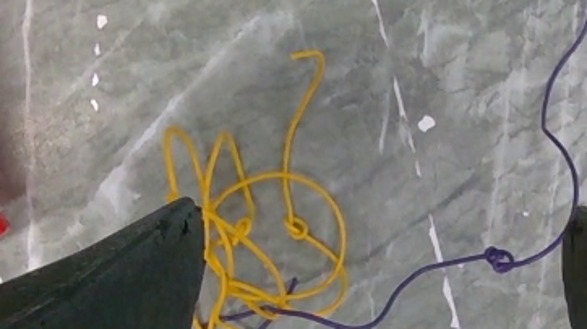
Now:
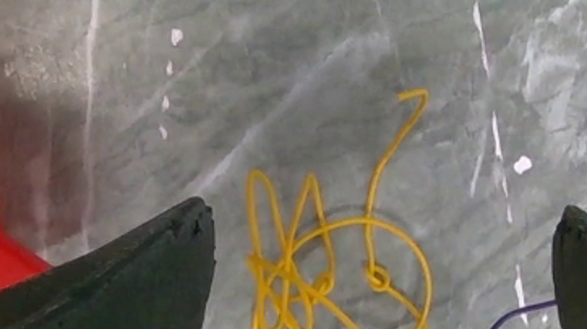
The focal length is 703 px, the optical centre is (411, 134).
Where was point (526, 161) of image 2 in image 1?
[429, 120]
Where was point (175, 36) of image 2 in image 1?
[101, 21]
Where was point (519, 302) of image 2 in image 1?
[435, 249]
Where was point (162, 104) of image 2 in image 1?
[92, 80]
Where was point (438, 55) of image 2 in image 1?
[339, 29]
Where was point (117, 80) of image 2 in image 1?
[51, 61]
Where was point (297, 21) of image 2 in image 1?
[208, 4]
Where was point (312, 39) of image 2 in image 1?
[223, 19]
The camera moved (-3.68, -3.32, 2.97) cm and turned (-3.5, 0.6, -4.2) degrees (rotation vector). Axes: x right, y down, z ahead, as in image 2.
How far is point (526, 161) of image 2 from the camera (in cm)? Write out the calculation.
Same point in image 1: (429, 120)
Lens distortion: small
Corrected for the turn = (429, 120) rotated by (3.5, -0.6, 4.2) degrees = (424, 78)
Parallax in x = 424 - 526 = -102 px
Pixels from centre = 424 - 411 = 13 px
Depth = (focal length * move right - pixels from centre * move ahead) / parallax = (703 * (-3.68) - 13 * 2.97) / (-102) = (-2587.04 - 38.61) / (-102) = -2625.65 / (-102) = 25.7 cm
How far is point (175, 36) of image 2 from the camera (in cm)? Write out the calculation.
Same point in image 1: (101, 21)
Lens distortion: small
Corrected for the turn = (101, 21) rotated by (3.5, -0.6, 4.2) degrees = (99, -47)
Parallax in y = -47 - 36 = -83 px
Pixels from centre = -47 - 134 = -181 px
Depth = (focal length * move down - pixels from centre * move ahead) / parallax = (703 * (-3.32) - (-181) * 2.97) / (-83) = (-2333.96 - (-537.57)) / (-83) = -1796.39 / (-83) = 21.6 cm
